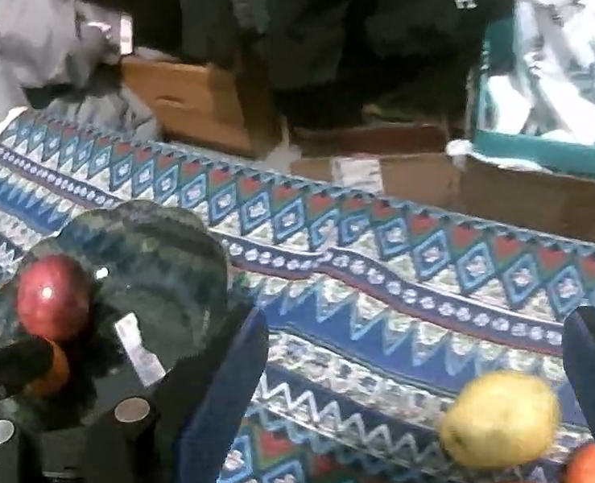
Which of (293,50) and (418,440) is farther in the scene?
(293,50)

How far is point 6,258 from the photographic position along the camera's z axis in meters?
0.489

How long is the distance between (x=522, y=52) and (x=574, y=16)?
0.084m

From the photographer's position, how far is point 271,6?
0.589 meters

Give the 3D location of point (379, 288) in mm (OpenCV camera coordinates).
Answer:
(59, 35, 360)

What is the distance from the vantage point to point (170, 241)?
43.7 centimetres

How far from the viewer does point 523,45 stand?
50.7 centimetres

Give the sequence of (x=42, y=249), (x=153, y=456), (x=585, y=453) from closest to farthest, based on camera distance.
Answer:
(x=153, y=456), (x=585, y=453), (x=42, y=249)

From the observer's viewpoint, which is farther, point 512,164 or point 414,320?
point 512,164

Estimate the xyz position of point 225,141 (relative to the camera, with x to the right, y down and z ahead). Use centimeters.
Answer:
(-15.5, -20.6, 103.0)

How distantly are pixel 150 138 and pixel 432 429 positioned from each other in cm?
92.8

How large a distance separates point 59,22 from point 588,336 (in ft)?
3.225

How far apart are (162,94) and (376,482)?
3.070ft

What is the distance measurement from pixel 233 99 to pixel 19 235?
1.761 feet

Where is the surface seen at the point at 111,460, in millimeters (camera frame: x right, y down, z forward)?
(-29, 33, 66)

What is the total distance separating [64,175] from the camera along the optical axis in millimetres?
546

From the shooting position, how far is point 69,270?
1.285 feet

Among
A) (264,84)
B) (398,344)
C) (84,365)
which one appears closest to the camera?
(398,344)

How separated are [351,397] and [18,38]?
0.858 metres

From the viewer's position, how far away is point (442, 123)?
0.812 metres

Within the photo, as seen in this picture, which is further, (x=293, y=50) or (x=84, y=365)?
(x=293, y=50)

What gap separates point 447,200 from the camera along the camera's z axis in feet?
2.549

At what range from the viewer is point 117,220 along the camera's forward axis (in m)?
0.437
